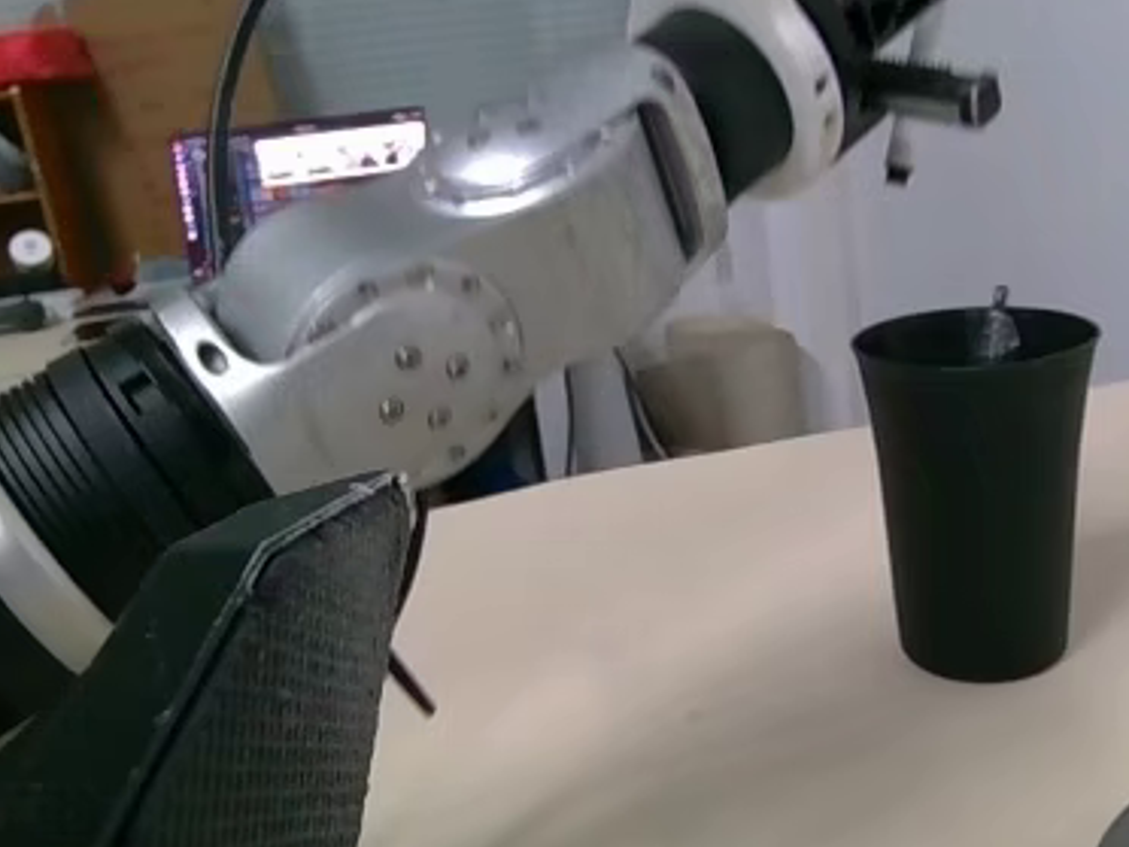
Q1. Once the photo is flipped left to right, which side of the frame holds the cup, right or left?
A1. left

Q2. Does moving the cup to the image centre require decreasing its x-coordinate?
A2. yes

